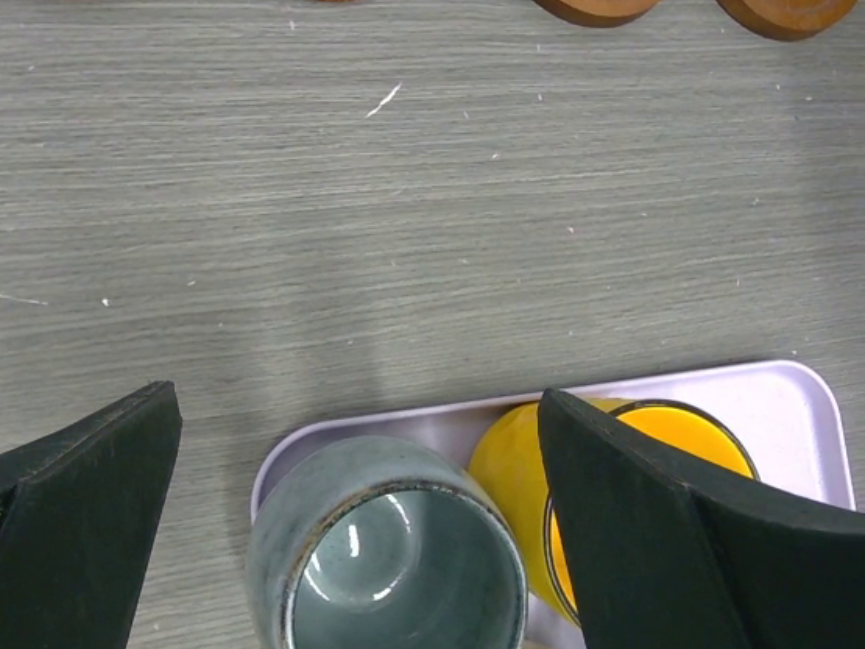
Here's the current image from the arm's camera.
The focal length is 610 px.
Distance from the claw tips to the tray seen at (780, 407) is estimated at 285 millimeters.
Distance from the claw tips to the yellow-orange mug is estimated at 114 millimeters.
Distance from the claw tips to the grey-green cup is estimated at 145 millimeters.
